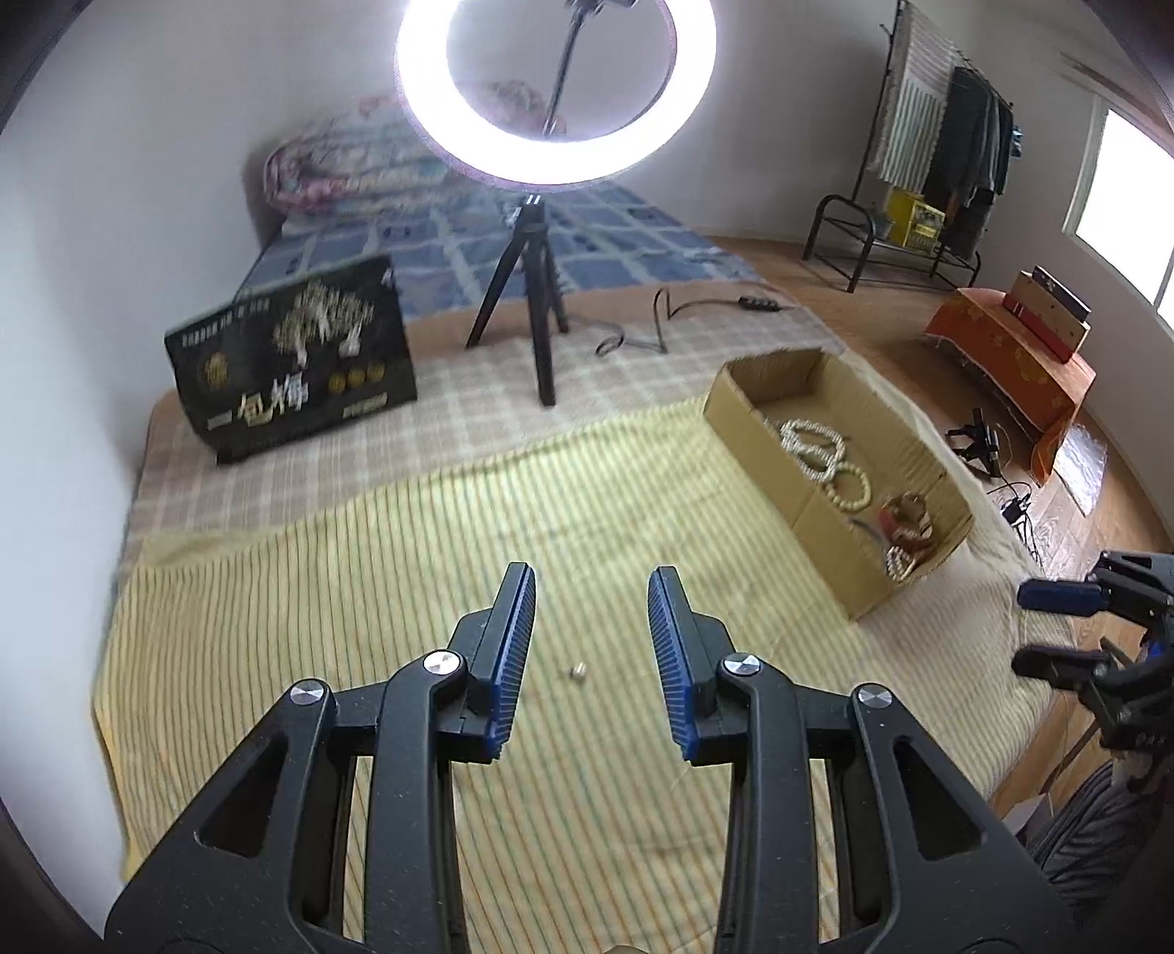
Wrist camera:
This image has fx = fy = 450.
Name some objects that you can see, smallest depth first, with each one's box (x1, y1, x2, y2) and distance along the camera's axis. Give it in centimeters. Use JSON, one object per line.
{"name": "black printed bag", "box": [165, 256, 417, 463], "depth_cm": 34.9}
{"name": "brown bracelet", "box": [878, 492, 936, 553], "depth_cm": 36.2}
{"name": "black tripod", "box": [467, 0, 605, 407], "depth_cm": 38.5}
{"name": "cardboard box", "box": [704, 350, 973, 619], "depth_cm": 45.1}
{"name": "black power cable", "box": [572, 287, 793, 357], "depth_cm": 53.5}
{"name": "yellow box", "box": [886, 189, 945, 252], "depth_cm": 155.4}

